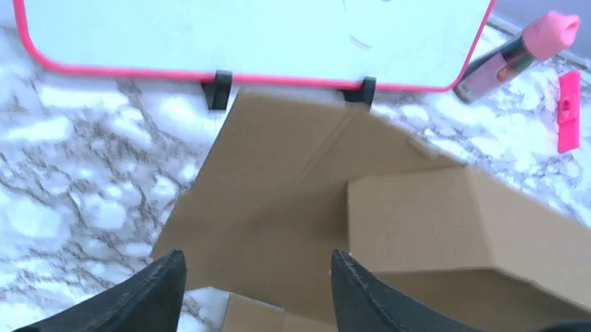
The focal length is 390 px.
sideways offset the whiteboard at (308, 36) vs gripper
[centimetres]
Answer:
It's 3.6 cm right.
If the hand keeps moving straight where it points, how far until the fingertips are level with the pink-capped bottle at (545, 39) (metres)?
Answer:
0.308 m.
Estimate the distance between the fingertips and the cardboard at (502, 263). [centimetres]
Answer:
About 10.2 cm from the cardboard at (502, 263).
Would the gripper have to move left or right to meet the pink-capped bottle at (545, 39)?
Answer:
My answer: right.
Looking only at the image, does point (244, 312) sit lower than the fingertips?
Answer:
Yes.
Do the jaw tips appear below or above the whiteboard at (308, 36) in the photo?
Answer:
The jaw tips appear below the whiteboard at (308, 36) in the photo.
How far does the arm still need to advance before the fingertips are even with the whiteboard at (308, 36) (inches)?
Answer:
Approx. 9.4 in.
